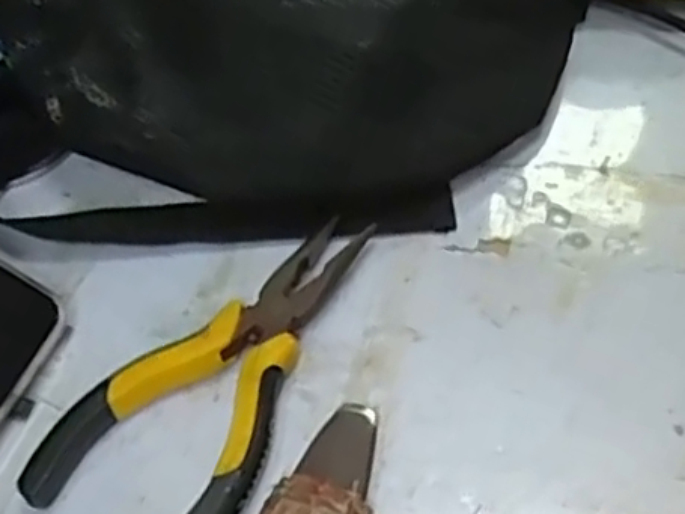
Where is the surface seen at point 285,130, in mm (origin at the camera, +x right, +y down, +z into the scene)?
(-23, -52, 369)

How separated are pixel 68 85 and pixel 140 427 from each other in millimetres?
145

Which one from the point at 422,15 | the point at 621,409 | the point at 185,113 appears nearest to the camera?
the point at 621,409

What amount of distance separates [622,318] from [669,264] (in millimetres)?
34

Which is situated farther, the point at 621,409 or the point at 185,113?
the point at 185,113

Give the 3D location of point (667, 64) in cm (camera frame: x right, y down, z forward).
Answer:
(15.9, -9.4, 43.3)

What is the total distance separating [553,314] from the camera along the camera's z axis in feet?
1.154

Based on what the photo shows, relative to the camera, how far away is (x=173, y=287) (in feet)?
1.214

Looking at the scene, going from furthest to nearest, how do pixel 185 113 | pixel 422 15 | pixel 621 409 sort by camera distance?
pixel 422 15 → pixel 185 113 → pixel 621 409

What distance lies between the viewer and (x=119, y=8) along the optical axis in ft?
1.154

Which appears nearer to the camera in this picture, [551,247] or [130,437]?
[130,437]

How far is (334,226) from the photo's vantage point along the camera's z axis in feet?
1.230

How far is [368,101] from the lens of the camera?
38.4 cm

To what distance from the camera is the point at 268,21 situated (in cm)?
37.7

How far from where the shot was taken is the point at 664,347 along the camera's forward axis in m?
0.337

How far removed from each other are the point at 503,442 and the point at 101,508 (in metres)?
0.141

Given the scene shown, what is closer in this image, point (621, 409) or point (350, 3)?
point (621, 409)

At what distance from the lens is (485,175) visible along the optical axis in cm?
39.3

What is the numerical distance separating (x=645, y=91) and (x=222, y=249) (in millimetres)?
212

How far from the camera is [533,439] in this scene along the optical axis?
0.318m

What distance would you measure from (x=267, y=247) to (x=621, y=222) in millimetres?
149

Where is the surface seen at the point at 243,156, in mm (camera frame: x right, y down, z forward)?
(-40, -41, 365)

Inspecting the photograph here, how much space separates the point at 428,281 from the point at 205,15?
0.143 metres
